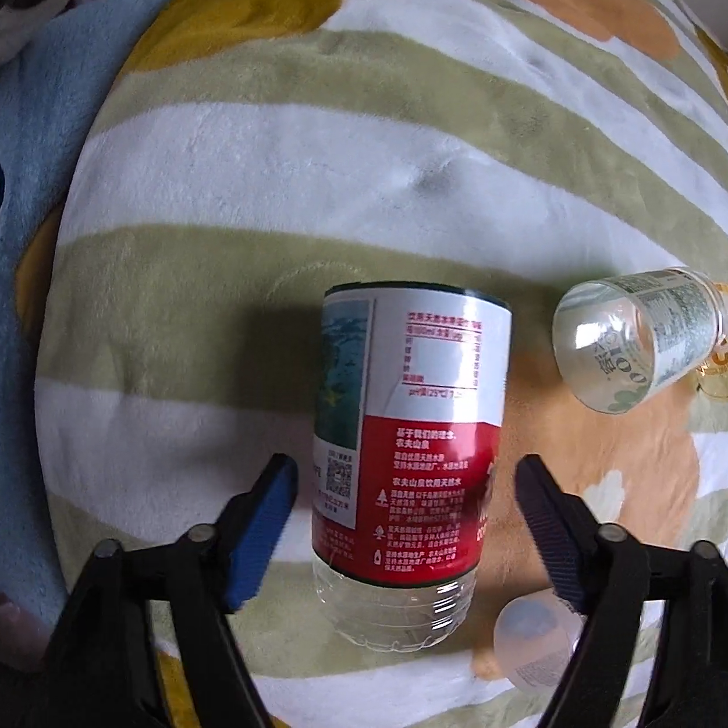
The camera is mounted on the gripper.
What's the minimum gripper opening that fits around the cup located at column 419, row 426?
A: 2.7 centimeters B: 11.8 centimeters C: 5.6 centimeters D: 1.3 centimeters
C
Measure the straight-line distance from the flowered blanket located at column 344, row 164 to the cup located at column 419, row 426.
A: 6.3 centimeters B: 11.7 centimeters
B
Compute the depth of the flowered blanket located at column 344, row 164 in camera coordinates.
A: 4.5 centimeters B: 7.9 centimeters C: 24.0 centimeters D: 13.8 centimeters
D
